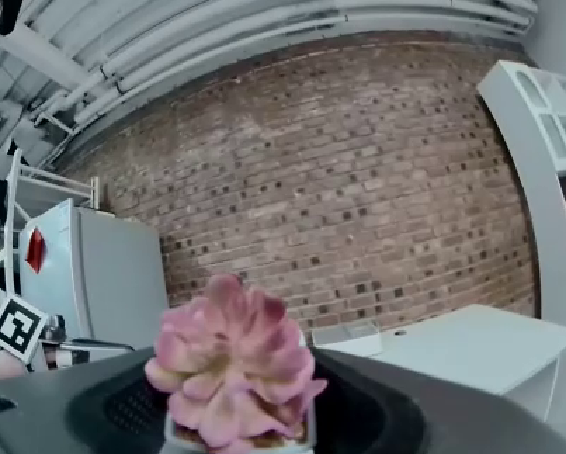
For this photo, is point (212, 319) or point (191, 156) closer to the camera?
Point (212, 319)
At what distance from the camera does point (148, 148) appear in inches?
48 inches
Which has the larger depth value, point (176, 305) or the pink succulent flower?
Point (176, 305)
